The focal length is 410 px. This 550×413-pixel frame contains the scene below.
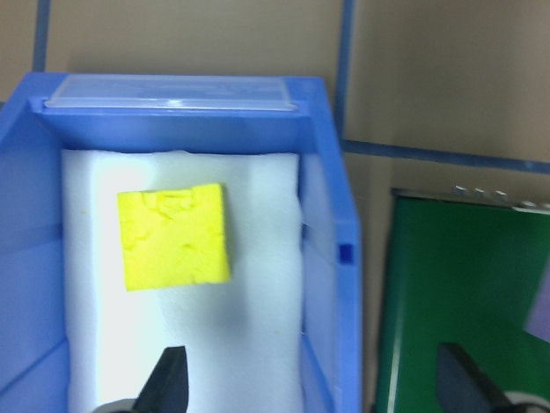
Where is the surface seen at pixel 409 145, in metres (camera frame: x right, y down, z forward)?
(0.110, -0.050, 0.333)

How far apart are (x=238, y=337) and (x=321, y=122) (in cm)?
16.5

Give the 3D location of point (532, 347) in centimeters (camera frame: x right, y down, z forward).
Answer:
(17.5, 9.6, 27.3)

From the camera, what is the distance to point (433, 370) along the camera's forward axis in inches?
10.61

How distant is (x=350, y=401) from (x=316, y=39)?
26.3 cm

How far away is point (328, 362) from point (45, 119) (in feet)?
0.744

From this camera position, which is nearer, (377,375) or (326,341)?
(326,341)

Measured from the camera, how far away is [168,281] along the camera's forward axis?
9.33 inches

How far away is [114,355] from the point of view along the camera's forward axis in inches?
11.53

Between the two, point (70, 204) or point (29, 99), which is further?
point (70, 204)

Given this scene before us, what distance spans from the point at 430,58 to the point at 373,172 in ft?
0.339

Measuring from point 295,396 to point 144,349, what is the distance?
116 millimetres

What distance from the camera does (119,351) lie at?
0.293 metres

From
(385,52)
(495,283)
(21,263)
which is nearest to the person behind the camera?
(21,263)

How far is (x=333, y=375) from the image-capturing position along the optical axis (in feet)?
0.678

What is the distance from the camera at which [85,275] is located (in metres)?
0.290

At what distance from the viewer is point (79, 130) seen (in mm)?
272

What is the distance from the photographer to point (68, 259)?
289mm

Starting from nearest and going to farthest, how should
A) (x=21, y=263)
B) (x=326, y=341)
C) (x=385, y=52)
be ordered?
(x=326, y=341), (x=21, y=263), (x=385, y=52)

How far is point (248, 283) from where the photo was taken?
0.297 metres

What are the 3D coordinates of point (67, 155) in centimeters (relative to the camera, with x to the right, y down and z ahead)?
(-14.6, -3.6, 28.8)

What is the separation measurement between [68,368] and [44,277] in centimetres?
7.2

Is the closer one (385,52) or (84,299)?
(84,299)
